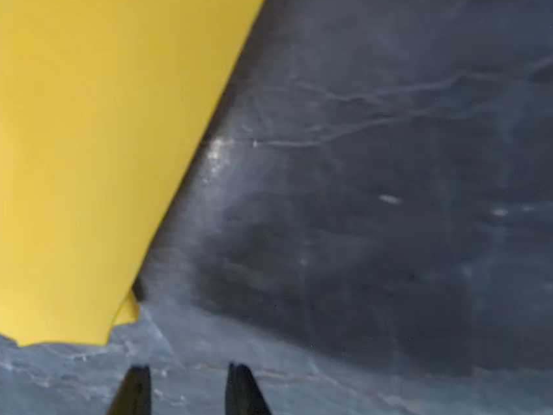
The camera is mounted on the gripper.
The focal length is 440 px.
**Less than 200 mm between the lens and pixel [36, 312]? Answer yes or no.**
yes

**Tell me the distance from the camera to pixel [531, 65]. [mm] A rough figure will do.**
80

**Compute the depth of pixel [212, 210] in camera coordinates. [mm] A rough figure will do.**
102

